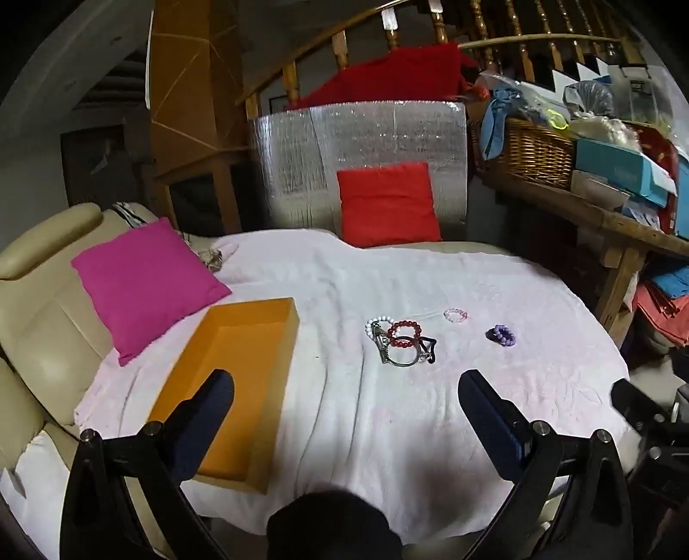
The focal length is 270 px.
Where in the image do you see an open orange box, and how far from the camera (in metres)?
(241,379), 0.425 metres

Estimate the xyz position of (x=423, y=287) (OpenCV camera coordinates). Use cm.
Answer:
(19.4, -2.0, 62.3)

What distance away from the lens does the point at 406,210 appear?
3.318 feet

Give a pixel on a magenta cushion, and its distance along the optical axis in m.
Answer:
(146, 280), 0.568 m

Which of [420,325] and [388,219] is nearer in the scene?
[420,325]

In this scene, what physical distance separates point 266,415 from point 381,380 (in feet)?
0.601

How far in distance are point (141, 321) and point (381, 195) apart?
974 mm

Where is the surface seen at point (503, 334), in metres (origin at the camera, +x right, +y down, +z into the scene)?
(0.304, 0.073, 0.434)

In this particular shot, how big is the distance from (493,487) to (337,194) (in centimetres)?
121.8

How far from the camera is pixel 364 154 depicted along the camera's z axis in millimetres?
1071

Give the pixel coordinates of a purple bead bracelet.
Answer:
(500, 335)

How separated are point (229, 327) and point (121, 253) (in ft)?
1.385

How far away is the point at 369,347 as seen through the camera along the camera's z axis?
1.524 feet

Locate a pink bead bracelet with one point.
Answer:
[455,315]

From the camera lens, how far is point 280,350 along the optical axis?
1.332 feet

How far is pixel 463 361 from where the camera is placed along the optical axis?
402 mm

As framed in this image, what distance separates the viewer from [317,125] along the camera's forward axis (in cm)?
100.7

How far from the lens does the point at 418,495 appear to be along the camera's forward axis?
24.2cm

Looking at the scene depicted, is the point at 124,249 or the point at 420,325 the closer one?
the point at 420,325

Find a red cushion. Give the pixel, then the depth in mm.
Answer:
(387, 204), 1024 mm

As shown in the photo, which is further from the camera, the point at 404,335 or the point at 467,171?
the point at 467,171

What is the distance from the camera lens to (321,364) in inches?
17.65

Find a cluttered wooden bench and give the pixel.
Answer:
[603,215]
